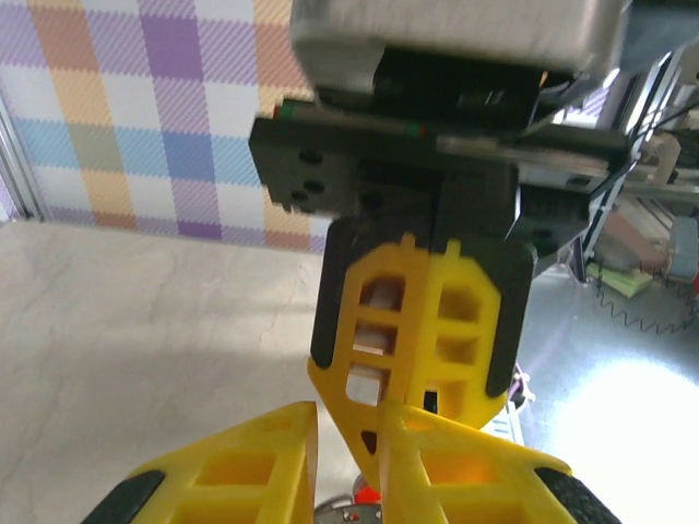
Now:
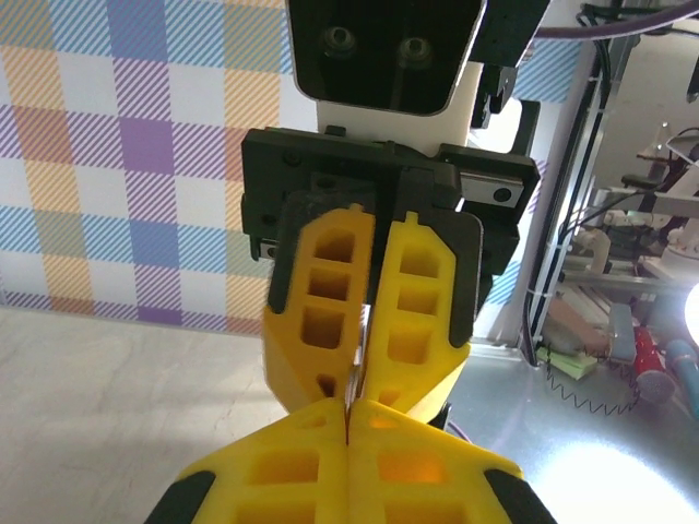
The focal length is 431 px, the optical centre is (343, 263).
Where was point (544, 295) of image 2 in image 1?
[601, 208]
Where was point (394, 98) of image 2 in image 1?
moved
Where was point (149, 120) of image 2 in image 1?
[172, 19]
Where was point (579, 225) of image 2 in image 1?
[653, 128]
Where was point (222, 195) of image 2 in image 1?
[255, 103]
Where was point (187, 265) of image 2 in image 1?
[223, 179]
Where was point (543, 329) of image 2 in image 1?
[596, 244]
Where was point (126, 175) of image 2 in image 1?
[154, 83]
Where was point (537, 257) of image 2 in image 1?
hidden
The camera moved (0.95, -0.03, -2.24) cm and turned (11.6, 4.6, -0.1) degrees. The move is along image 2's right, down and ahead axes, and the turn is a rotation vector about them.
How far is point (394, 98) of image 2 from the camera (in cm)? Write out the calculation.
In image 1: it moved, so can't triangulate
Depth ≈ 12.3 cm
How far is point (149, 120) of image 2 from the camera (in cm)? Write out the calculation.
In image 1: (172, 19)
Lens distortion: small
Corrected for the turn = (172, 19) rotated by (-11.6, -4.6, 0.1) degrees = (148, 117)
Shift in y = 117 - 120 = -3 px, too small to triangulate
Depth ≈ 69.8 cm
